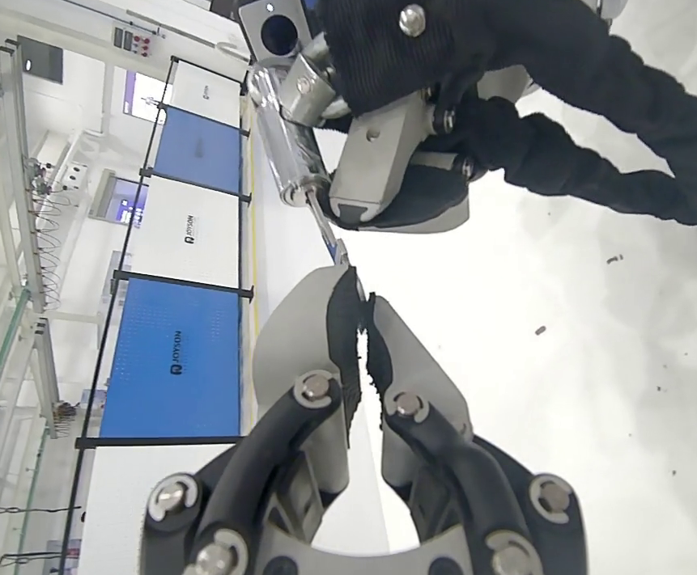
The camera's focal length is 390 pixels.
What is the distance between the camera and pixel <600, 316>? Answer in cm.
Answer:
27.9 cm.
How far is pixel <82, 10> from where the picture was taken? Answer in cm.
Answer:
415.8 cm.
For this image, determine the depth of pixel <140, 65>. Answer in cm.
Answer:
480.8 cm.
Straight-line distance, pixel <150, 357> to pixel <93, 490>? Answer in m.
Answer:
0.970 m.
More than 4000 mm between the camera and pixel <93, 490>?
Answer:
Nope.
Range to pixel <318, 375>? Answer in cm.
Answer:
9.3 cm.
